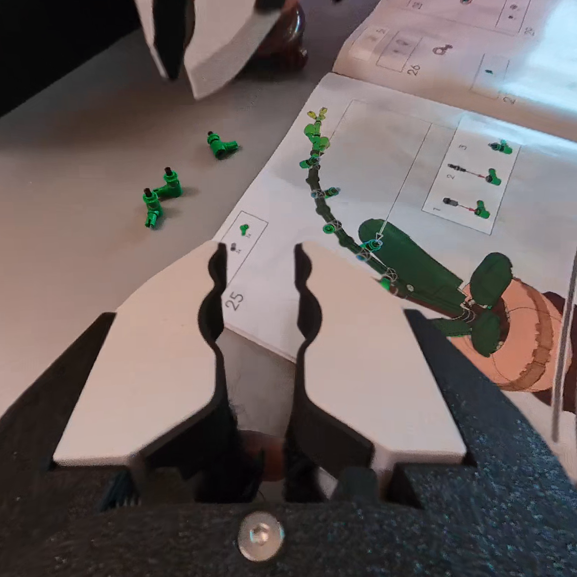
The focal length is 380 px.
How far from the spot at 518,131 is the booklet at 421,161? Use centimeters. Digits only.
6.6
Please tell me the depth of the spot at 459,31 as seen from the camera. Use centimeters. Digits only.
28.7
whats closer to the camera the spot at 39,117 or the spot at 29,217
spot at 29,217
